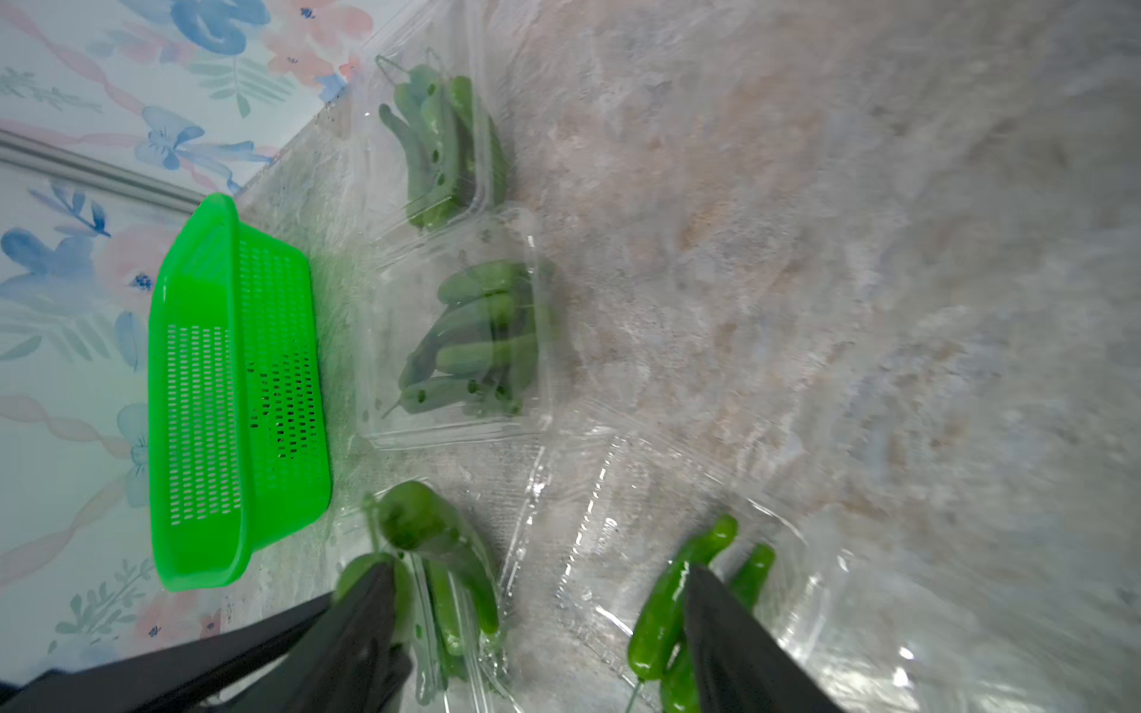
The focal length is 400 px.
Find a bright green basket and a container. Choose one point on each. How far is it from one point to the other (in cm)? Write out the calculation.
Bright green basket: pixel (239, 454), depth ≈ 34.8 cm
Container: pixel (429, 164), depth ≈ 29.4 cm
Offset across the image ≈ 27.8 cm
Depth offset = 34.8 − 29.4 = 5.4 cm
Distance = √(offset across the image² + depth offset²) = √(27.8² + 5.4²) = 28.3 cm
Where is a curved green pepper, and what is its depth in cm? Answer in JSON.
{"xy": [659, 625], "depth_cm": 21.8}
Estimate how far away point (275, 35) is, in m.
0.438
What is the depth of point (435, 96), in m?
0.286
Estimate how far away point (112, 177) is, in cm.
61.3
